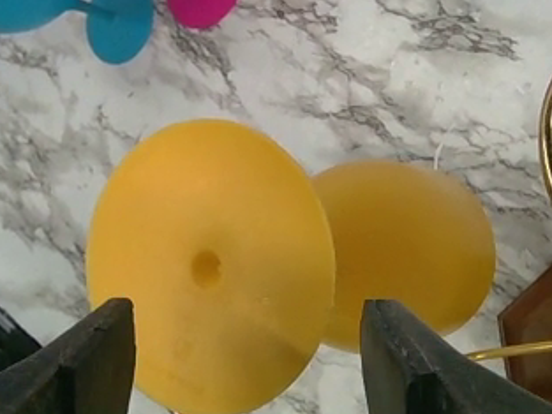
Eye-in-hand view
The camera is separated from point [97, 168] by 58.2 cm.
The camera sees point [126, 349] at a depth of 13.5 cm.
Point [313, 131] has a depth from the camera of 47.5 cm.
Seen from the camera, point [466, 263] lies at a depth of 26.4 cm.
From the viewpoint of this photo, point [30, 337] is 62.8 cm away.
